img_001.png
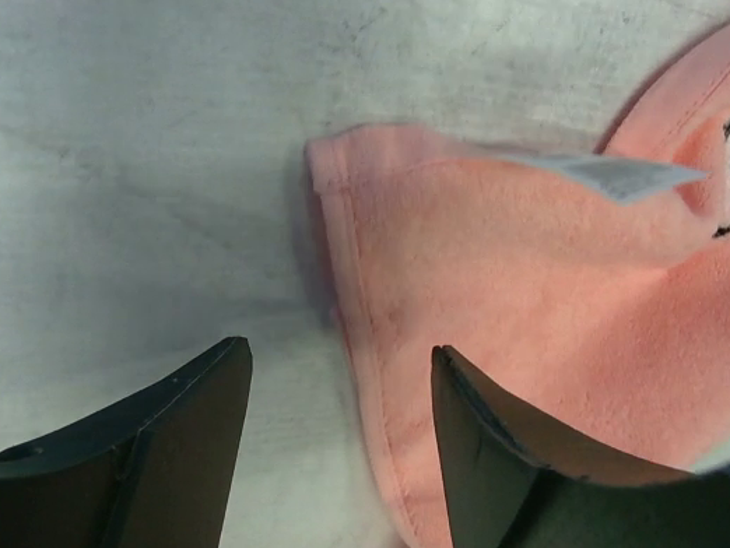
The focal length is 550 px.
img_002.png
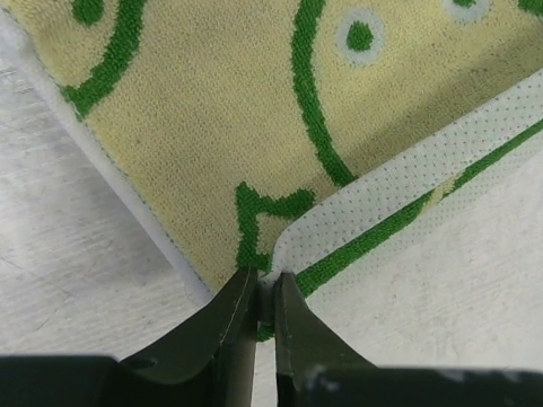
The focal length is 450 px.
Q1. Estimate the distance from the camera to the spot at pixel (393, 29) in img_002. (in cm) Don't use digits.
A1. Sixteen centimetres.

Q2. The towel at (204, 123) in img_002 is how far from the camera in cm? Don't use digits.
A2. Fifteen centimetres.

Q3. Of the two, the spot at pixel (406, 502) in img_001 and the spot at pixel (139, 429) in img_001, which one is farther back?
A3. The spot at pixel (406, 502) in img_001.

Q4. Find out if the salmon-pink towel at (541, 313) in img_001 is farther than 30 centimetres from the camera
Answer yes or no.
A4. No.

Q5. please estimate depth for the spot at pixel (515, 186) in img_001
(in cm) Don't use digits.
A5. Sixteen centimetres.

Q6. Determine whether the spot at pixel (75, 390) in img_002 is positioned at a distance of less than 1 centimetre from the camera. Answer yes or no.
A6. No.

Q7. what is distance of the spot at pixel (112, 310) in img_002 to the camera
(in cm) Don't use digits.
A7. Seventeen centimetres.

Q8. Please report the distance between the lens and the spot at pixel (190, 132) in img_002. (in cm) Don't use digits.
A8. Fifteen centimetres.

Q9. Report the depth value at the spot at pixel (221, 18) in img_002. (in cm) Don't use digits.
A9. Fourteen centimetres.

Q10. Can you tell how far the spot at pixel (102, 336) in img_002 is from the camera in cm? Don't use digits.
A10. Eighteen centimetres.

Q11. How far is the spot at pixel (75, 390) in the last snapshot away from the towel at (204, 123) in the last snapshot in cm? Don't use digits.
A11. Thirteen centimetres.

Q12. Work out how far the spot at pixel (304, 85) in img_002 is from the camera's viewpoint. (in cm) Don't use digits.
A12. Sixteen centimetres.

